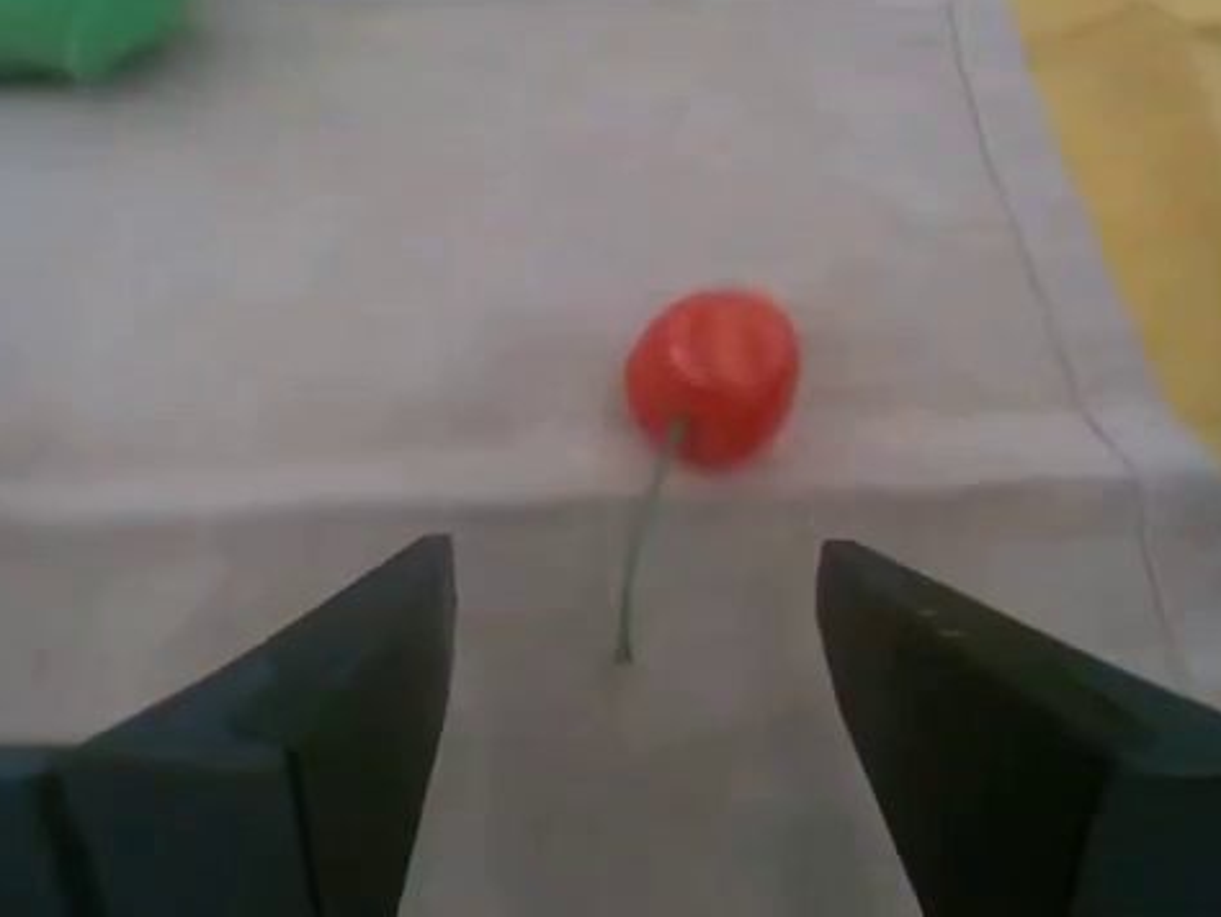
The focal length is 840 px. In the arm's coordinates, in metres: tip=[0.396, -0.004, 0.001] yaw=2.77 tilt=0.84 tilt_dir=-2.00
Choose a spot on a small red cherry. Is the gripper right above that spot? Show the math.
Small red cherry: at (709, 377)
Where the gripper would land: (631, 617)
Gap right in the picture ~ 0.009 m
Gap up in the picture ~ 0.029 m
Picture right, in the arm's axes = (cos(yaw), sin(yaw)) = (cos(2.77), sin(2.77)) = (-0.932, 0.363)
Picture up, in the arm's axes = (-sin(yaw), cos(yaw)) = (-0.363, -0.932)
Move = gap right * picture right + gap up * picture up = 0.009 * (-0.932, 0.363) + 0.029 * (-0.363, -0.932) = (-0.019, -0.024) m
New position = tip + move = (0.396, -0.004) + (-0.019, -0.024) = (0.377, -0.028) m
Distance to move = sqrt((-0.019)**2 + (-0.024)**2) = 0.031 m
Lined up (within 0.02 m)? 0.031 >= 0.02, so no
